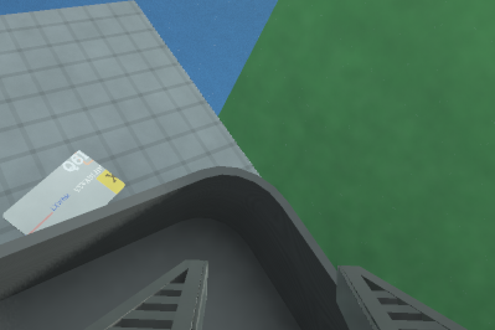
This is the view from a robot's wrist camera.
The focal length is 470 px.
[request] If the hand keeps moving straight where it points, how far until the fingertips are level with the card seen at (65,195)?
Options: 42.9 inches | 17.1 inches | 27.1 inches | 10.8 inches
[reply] 10.8 inches
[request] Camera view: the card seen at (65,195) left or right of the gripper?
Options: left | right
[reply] left
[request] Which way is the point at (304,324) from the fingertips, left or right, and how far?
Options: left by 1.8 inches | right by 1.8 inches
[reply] right by 1.8 inches
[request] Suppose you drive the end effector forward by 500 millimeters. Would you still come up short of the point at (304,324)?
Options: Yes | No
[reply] No
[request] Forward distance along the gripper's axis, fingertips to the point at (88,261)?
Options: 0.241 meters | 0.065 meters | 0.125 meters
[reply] 0.241 meters
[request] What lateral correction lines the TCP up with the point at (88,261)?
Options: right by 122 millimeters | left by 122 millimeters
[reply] left by 122 millimeters
